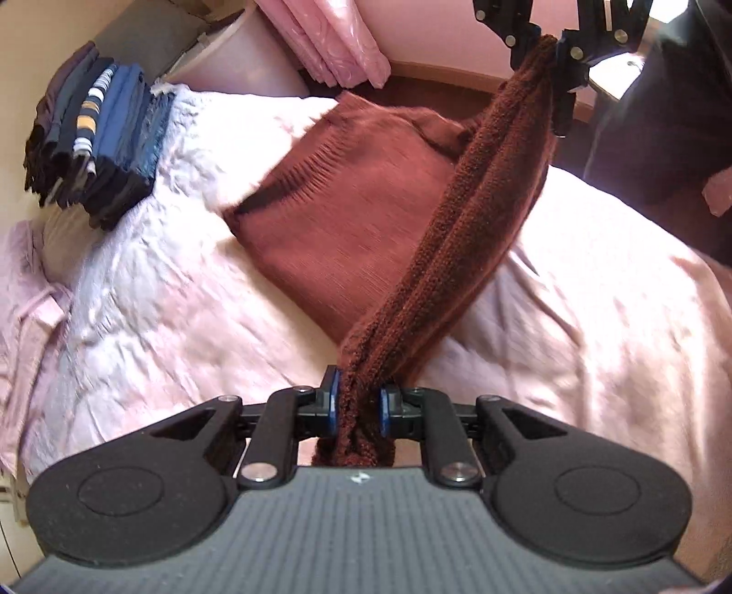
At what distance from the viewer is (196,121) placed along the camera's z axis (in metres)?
0.61

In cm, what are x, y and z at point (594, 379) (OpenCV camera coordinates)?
(18.9, 7.0, 22.1)

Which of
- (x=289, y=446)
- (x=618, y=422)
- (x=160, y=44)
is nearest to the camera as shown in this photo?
(x=289, y=446)

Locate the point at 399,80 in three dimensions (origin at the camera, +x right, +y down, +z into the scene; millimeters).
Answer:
(158, -858, 1176)

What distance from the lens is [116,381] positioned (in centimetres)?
51.2

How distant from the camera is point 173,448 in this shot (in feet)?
0.20

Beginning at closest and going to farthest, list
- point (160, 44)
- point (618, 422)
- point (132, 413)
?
point (618, 422), point (132, 413), point (160, 44)

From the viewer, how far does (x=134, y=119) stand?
0.59 metres

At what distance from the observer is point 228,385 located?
15.86 inches

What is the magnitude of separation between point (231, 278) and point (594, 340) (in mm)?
417

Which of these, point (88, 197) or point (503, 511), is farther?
point (88, 197)

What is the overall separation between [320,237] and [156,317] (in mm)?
350

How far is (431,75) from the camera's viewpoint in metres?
1.09

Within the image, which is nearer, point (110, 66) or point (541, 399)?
point (541, 399)

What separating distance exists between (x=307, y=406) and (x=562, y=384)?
0.751 ft

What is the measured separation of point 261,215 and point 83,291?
63.4 centimetres

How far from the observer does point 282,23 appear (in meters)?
0.95

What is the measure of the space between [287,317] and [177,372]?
0.23 m

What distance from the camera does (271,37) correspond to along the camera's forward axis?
1.04 meters

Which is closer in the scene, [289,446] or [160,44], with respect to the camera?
[289,446]

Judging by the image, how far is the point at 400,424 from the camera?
97 millimetres

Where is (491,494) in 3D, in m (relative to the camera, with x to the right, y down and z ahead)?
(0.025, 0.038, 0.053)

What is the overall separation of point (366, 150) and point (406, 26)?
92.4cm
